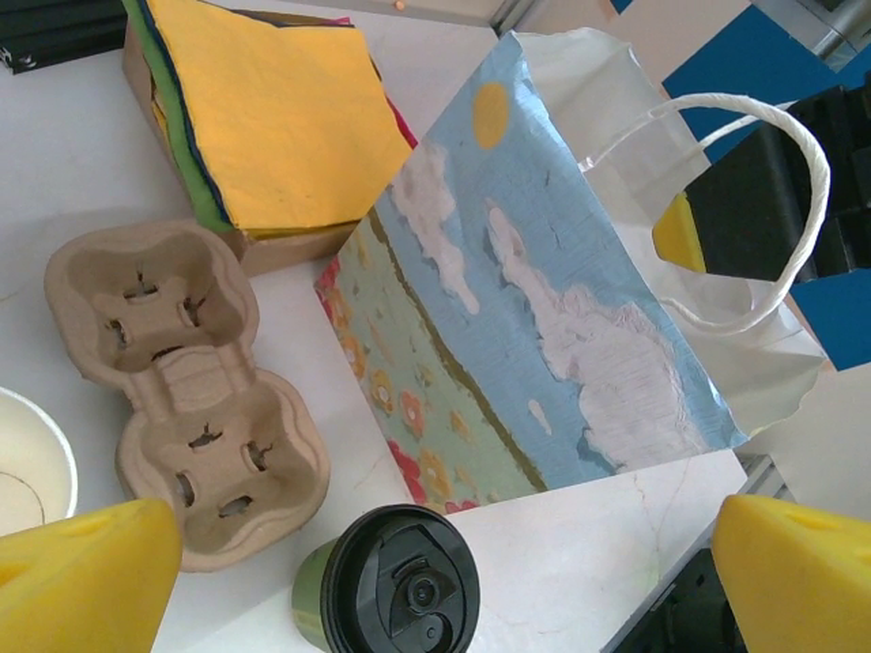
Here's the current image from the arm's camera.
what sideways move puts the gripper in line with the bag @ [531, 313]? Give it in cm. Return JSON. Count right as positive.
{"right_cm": 4.4}
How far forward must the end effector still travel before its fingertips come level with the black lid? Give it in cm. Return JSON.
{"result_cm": 11.3}
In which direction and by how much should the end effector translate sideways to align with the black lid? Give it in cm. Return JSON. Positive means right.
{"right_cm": -1.8}
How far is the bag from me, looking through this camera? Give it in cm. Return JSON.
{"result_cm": 26.7}
